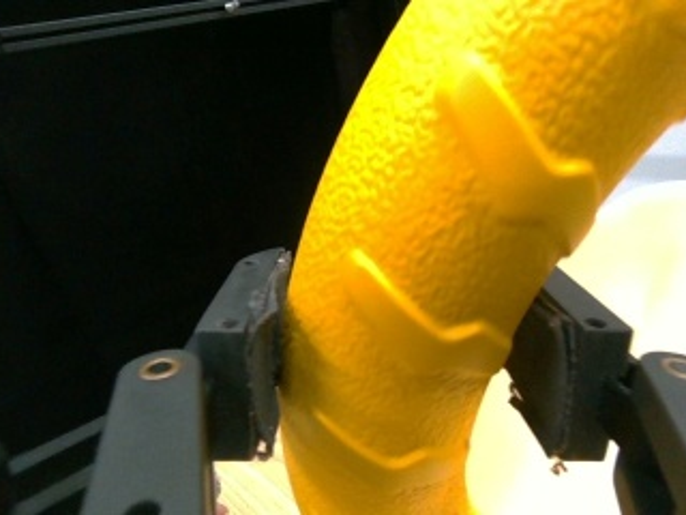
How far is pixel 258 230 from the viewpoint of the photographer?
1326 millimetres

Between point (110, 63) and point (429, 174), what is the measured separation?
1.100 meters

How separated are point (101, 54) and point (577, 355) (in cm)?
111.4

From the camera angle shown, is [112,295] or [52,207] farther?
[112,295]

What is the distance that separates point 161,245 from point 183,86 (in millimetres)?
383

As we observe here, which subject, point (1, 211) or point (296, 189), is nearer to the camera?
point (1, 211)

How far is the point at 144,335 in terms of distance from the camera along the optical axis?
1.202 metres

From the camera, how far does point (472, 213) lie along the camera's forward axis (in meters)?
0.067

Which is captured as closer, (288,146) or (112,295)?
(112,295)

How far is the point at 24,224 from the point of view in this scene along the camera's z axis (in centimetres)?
96.9

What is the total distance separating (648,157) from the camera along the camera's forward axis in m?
1.525

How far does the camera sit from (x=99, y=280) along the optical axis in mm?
1095

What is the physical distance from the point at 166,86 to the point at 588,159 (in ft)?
3.757

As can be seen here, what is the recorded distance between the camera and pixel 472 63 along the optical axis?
0.198 feet

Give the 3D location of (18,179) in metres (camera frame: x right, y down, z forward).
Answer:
(-0.652, -0.157, 0.938)

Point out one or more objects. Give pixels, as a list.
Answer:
- yellow ring (444, 247)

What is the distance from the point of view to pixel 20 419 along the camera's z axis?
106.9 cm

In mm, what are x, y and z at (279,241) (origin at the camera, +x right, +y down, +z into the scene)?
(-186, -47, 1386)
